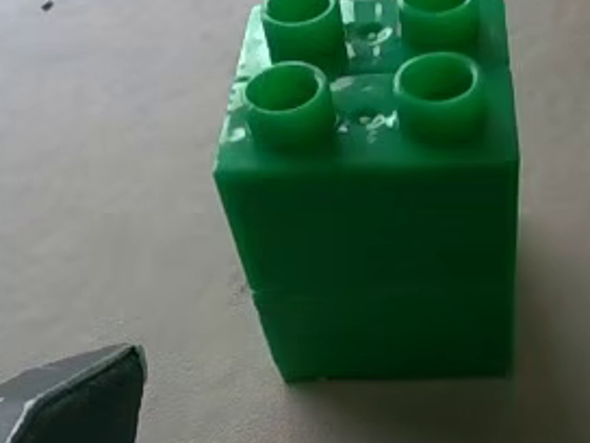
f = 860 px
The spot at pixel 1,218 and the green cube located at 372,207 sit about 8 centimeters from each other.
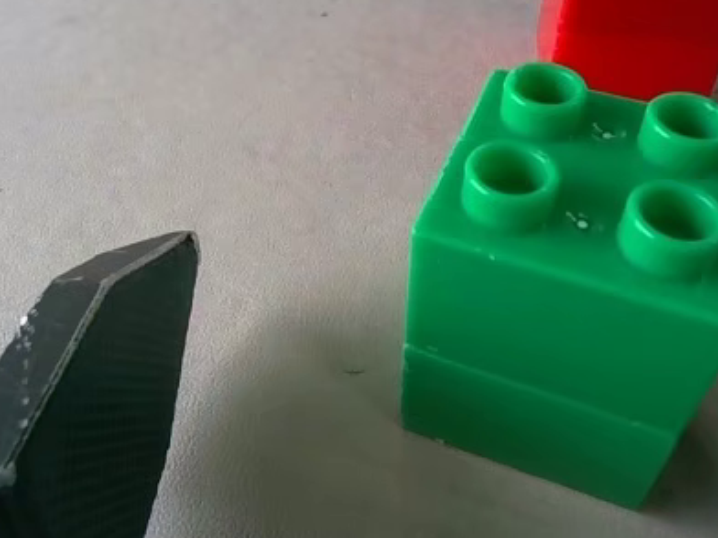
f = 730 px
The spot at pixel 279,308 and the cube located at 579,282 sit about 5 centimeters from each other.
